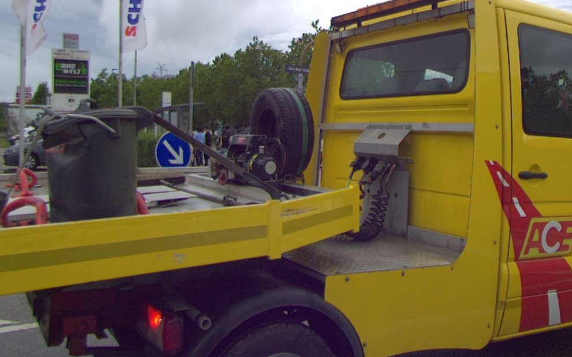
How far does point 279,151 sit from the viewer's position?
3368 mm

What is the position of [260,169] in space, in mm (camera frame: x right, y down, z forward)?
(-163, -60, 3630)

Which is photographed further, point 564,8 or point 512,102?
point 564,8

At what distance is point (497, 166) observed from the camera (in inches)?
123

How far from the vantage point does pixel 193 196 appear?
10.0ft

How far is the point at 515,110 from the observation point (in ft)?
10.4

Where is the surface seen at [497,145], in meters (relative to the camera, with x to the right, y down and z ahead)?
(1.19, -0.18, 3.13)

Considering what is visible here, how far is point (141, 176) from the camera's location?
3.76 m

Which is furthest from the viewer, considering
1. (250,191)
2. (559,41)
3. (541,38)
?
(559,41)

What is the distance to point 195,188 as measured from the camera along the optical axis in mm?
3287

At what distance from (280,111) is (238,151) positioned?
0.36 m

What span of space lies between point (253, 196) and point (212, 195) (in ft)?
2.02

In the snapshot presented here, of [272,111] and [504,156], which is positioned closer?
[504,156]

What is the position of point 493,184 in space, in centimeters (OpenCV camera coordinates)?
(116, 3, 311)

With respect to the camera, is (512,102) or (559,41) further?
(559,41)

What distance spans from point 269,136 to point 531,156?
5.04ft

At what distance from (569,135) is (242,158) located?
2.04 m

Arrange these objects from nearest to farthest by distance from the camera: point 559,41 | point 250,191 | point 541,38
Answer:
1. point 250,191
2. point 541,38
3. point 559,41

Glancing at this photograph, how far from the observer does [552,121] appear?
3367 millimetres

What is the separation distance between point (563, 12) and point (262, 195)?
2316 mm

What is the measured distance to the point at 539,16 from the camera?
3.34 m

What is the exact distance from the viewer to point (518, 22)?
314 centimetres

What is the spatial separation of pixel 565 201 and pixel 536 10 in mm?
1141
